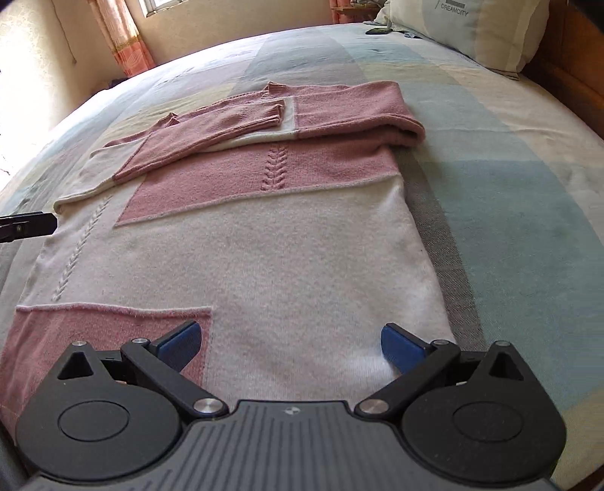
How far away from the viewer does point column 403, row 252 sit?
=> The camera is 18.4 centimetres from point column 403, row 252.
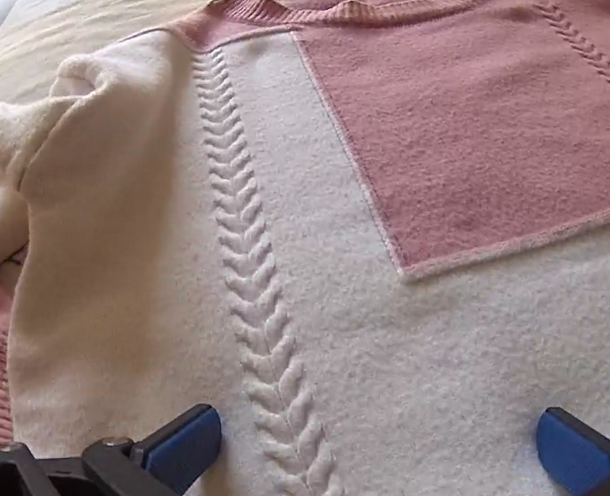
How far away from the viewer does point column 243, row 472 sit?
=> The camera is 13.7 centimetres from point column 243, row 472.
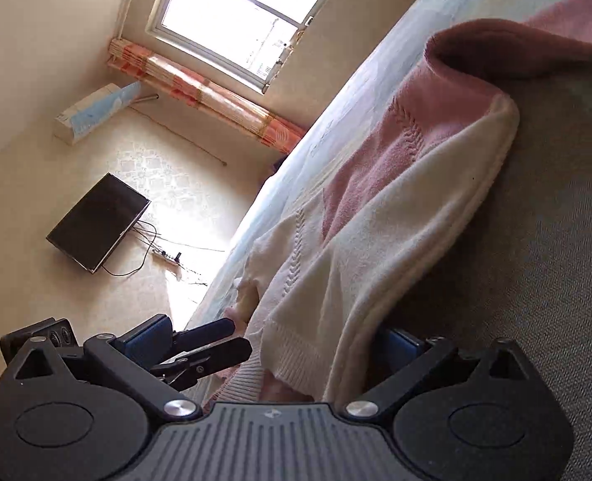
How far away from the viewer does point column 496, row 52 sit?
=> The camera is 15.1 centimetres from point column 496, row 52.
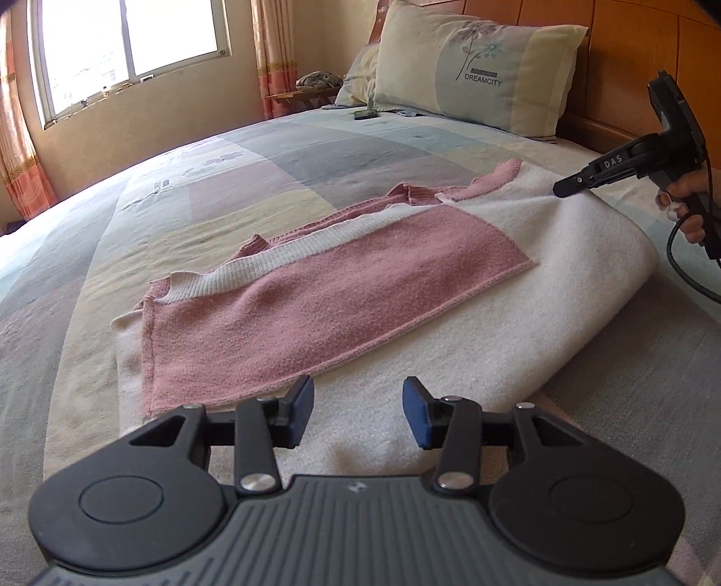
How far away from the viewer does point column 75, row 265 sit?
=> The camera is 40.5 centimetres from point column 75, row 265.
